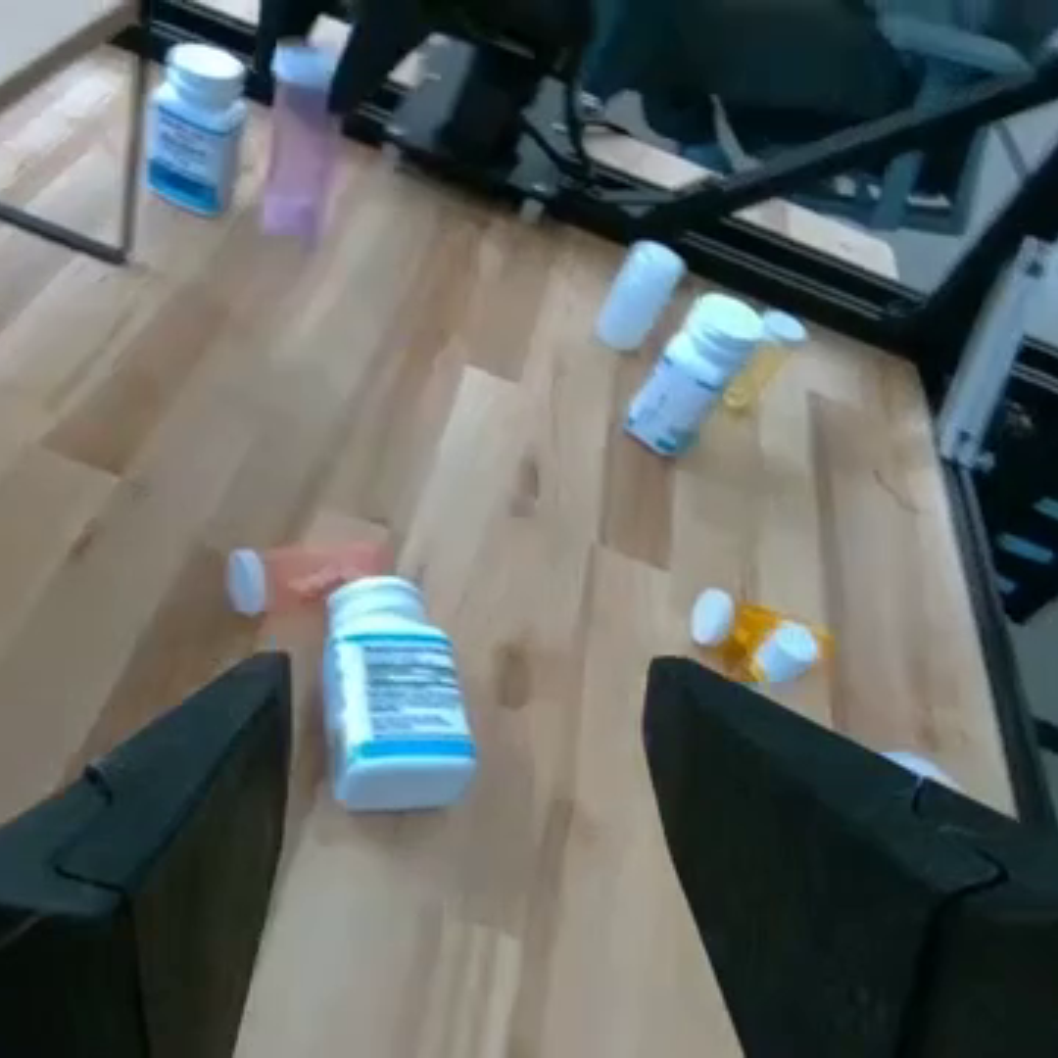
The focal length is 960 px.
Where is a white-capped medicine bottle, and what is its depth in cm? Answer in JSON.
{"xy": [404, 759], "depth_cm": 33.5}
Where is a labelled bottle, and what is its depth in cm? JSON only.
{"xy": [768, 648], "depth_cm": 37.9}
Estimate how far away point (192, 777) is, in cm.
7.3
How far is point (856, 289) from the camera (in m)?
0.72
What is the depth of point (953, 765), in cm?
45.3
